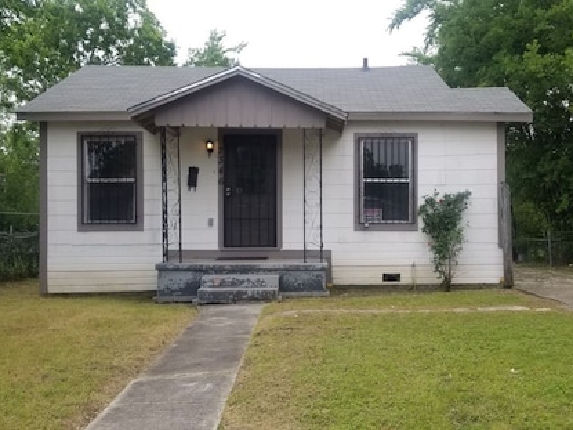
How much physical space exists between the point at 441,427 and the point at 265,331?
9.94ft

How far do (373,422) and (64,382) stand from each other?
7.89 feet

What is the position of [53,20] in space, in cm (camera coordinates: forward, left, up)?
(2390, 911, 762)

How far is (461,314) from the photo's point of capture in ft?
22.4

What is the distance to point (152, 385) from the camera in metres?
4.53

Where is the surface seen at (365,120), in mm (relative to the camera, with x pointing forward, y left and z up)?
(9591, -1270, 1511)

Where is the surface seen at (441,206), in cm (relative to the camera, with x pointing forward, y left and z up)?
(946, -247, 13)

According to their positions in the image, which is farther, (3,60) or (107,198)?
(3,60)

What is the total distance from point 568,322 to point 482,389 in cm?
280

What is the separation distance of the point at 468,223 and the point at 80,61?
70.1 feet

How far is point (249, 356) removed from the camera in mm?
5169

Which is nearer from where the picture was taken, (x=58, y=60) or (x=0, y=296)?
(x=0, y=296)

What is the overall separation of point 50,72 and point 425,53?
15488mm

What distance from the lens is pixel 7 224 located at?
59.8ft

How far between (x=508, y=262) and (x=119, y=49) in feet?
71.4

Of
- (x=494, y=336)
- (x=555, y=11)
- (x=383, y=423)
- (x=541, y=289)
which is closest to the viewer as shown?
(x=383, y=423)

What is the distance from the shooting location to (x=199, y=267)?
8.91 meters

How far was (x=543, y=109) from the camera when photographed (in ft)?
49.9

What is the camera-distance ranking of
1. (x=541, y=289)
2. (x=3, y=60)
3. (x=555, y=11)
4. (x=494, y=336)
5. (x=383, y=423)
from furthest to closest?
(x=3, y=60)
(x=555, y=11)
(x=541, y=289)
(x=494, y=336)
(x=383, y=423)

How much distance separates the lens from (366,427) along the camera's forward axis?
3.35 m

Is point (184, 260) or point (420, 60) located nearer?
point (184, 260)

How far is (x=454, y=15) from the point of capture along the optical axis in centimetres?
1733

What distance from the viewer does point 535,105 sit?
49.8 feet
